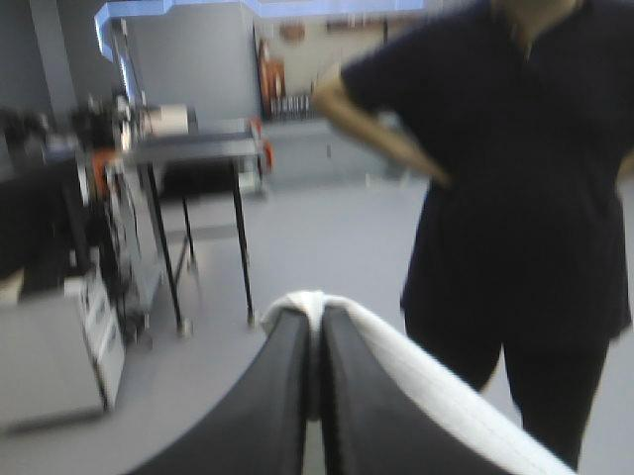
What is the distance between the camera and the point at <43, 337>? I need it in m. Tell me briefly. Approximately 1.84 m.
In this image, which is closer: the point at <557, 65> or the point at <334, 186>? Answer in a sentence. The point at <557, 65> is closest.
Kindly provide the distance between the point at <294, 107> and the point at <334, 186>. I need it in m. Tell me briefly. Best guess: 0.96 m.
Camera-to-point at <252, 98> range? I need it in m. Tell me briefly. Around 5.22 m.
What's the depth to the point at <294, 107>? I need it in m. Answer in a sentence. The point at <294, 107> sits about 5.28 m away.
the depth at the point at <518, 298>? I need it in m. Answer in a sentence. The depth is 0.99 m.
